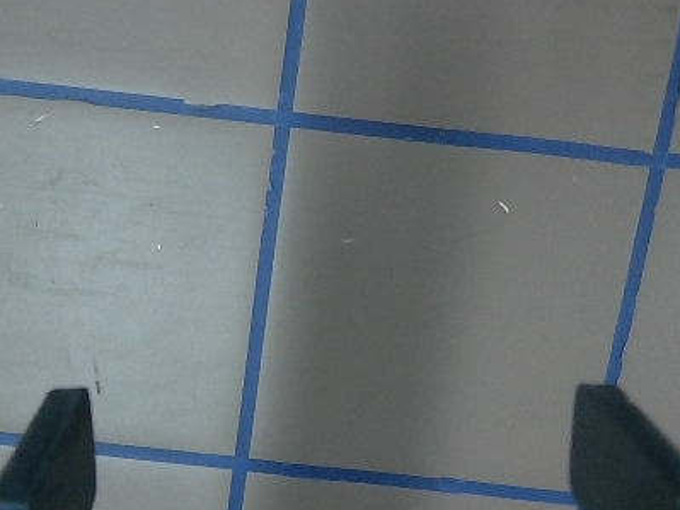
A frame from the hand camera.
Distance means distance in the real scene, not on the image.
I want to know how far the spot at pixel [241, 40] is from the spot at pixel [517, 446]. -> 326 millimetres
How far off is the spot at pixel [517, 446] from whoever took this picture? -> 558 millimetres
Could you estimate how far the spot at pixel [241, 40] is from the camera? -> 482 millimetres
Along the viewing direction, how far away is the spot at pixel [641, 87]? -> 507 millimetres
